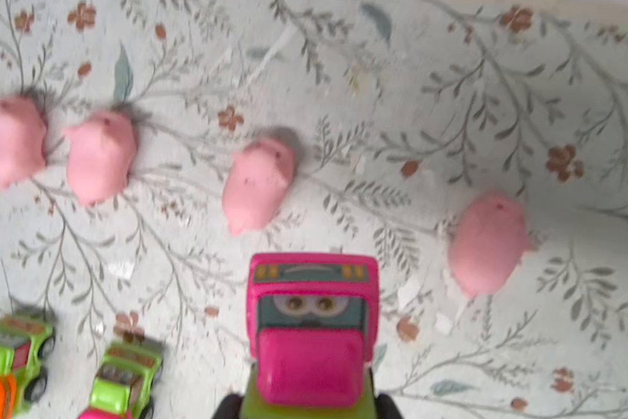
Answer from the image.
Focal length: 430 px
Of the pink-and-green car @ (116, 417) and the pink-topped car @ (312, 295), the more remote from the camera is the pink-and-green car.
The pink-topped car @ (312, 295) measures 0.025 m across.
